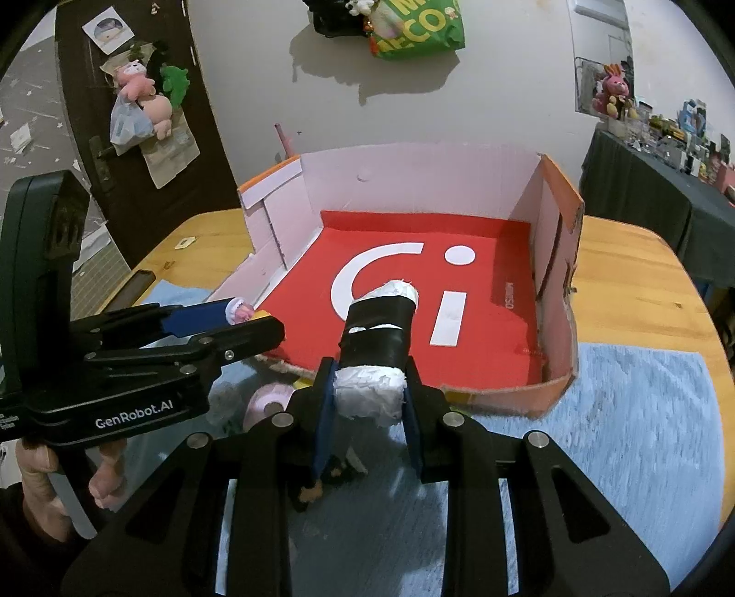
Operator: From this vantage point, how far off is the spot at pixel (400, 276)? Use millimetres.
Robot: 271 millimetres
Operator: Camera-to-spot at pixel (318, 199) range? Use millimetres.
Robot: 336 millimetres
Operator: Depth estimate for the spot at pixel (496, 65), please. Use millimetres.
Robot: 692 millimetres
Operator: Along the viewing direction, how far away is the spot at pixel (149, 280)? Use millimetres.
Robot: 377 millimetres
Operator: Depth estimate for the spot at pixel (163, 451), please. Use millimetres.
Robot: 162 millimetres
